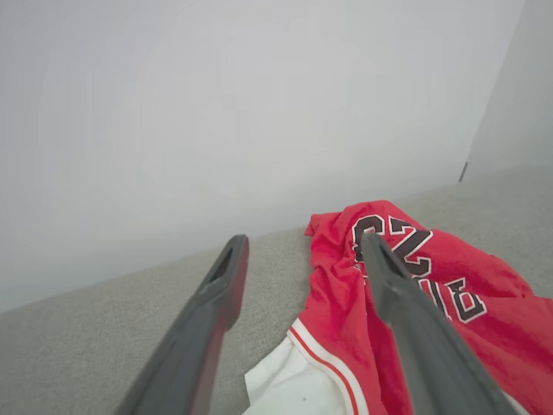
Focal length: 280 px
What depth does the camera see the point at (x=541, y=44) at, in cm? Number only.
61.5
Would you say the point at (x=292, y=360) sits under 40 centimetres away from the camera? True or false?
true
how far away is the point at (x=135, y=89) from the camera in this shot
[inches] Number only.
14.4
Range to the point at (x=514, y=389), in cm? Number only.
19.3
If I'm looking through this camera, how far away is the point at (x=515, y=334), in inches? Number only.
8.8
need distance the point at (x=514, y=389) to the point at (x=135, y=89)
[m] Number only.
0.486
